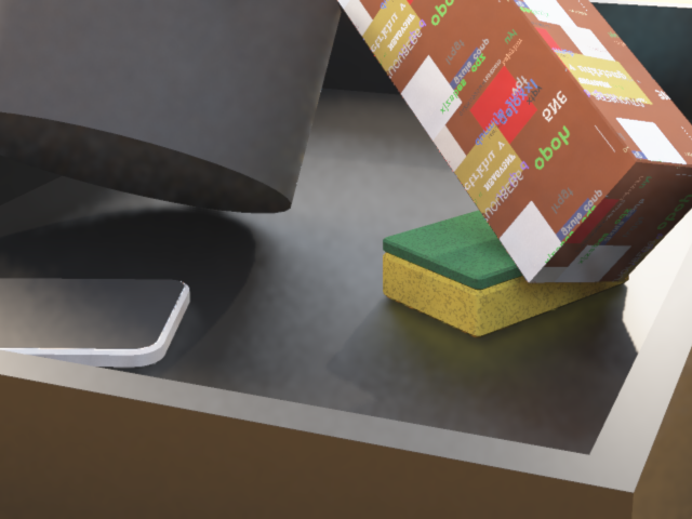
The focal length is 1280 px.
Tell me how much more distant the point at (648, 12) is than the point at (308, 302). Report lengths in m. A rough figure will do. roughly 0.26 m
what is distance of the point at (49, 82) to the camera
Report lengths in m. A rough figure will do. roughly 0.52 m
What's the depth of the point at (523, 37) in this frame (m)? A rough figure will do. roughly 0.51 m
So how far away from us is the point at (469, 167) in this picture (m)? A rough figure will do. roughly 0.53 m
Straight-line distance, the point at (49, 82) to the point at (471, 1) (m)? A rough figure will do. roughly 0.18 m
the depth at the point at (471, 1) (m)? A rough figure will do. roughly 0.53 m
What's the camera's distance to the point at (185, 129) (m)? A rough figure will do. roughly 0.52 m
